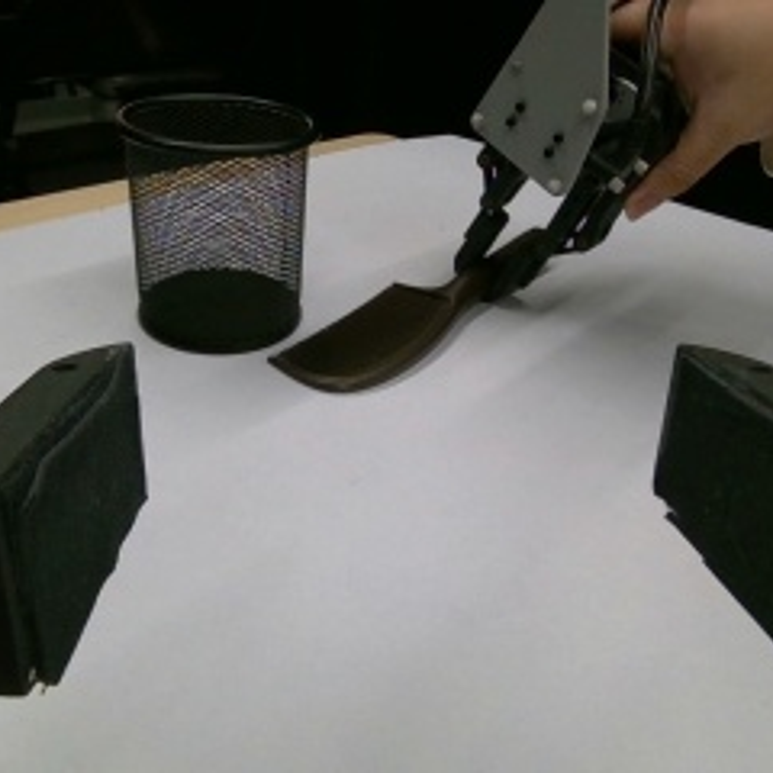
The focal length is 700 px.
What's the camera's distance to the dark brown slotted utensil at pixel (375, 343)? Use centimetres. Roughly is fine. Along the camera's viewing axis, the dark brown slotted utensil at pixel (375, 343) is 34 cm out.
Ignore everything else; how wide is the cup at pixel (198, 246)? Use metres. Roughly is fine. The width of the cup at pixel (198, 246) is 0.08 m.
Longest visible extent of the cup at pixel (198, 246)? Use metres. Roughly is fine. The longest visible dimension of the cup at pixel (198, 246) is 0.13 m.
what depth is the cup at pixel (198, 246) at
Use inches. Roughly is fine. From where the picture was taken, the cup at pixel (198, 246) is about 12 in away.
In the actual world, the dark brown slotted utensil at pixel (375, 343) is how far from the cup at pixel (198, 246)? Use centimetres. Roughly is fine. Going straight from the dark brown slotted utensil at pixel (375, 343) to the cup at pixel (198, 246) covers 10 cm.
